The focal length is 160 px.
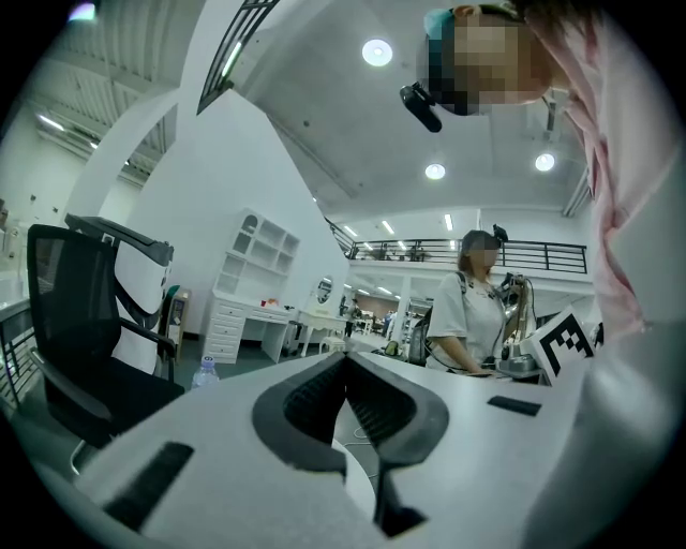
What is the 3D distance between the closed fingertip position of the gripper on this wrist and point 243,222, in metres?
2.26

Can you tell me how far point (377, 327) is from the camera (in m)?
6.43

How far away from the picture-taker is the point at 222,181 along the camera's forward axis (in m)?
1.67

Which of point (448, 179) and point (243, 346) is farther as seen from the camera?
point (448, 179)

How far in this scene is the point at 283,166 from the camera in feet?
7.63

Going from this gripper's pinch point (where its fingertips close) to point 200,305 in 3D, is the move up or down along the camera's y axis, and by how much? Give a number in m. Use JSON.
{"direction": "down", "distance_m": 0.350}

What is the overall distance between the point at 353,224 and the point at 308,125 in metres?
4.53

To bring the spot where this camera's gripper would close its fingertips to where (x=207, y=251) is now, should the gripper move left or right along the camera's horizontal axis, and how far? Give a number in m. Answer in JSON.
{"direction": "left", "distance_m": 1.691}

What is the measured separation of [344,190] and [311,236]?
4489 millimetres

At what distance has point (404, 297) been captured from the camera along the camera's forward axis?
4.54 meters

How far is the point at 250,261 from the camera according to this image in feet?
6.48

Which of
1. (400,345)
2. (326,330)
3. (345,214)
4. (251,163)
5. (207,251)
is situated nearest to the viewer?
(207,251)

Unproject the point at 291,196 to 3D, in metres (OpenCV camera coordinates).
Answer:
(-0.864, -1.299, 2.516)

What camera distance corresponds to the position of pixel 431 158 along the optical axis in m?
3.99

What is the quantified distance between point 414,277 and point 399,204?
305.4cm

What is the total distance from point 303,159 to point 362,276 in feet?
16.52

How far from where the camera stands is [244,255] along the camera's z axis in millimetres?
1887

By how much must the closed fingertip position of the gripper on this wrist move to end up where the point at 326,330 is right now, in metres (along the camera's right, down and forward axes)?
(-0.327, 1.110, 3.042)

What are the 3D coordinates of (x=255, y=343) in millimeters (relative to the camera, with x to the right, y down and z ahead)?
(-1379, 1123, 2280)

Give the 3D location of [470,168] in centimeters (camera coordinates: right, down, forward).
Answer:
(396.1, -324.8, 369.9)

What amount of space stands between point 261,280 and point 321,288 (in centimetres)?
131.3

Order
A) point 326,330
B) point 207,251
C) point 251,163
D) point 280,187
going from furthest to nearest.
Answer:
point 326,330 → point 280,187 → point 251,163 → point 207,251

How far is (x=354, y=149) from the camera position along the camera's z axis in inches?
180.92

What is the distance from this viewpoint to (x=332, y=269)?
3.49 m

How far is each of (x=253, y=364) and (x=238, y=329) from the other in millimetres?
531

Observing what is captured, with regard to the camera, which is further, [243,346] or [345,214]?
[345,214]

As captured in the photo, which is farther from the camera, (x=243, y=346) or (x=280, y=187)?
(x=280, y=187)
